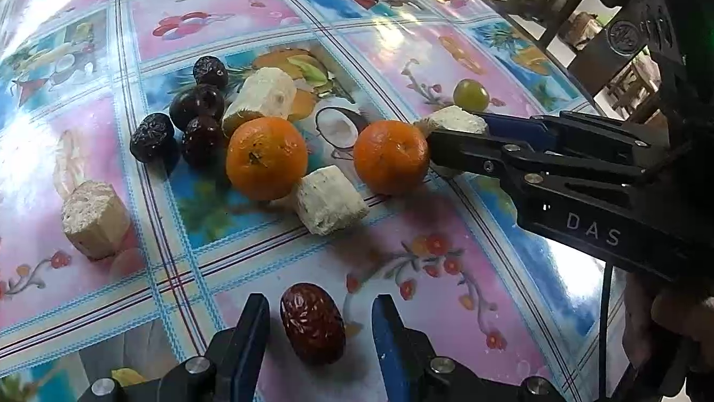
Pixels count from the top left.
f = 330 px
If the image were flipped left-to-right, on which side of the wrinkled dark-red date would the pale chunk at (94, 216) be, right or left?
right

Suppose the robot spins its wrist half a turn around the camera's viewing axis. Would the pale chunk then appear right or left of the wrinkled dark-red date?
right

If a printer prints this photo starting from its top edge, which of the wrinkled dark-red date or the pale chunk gets printed first?
the pale chunk

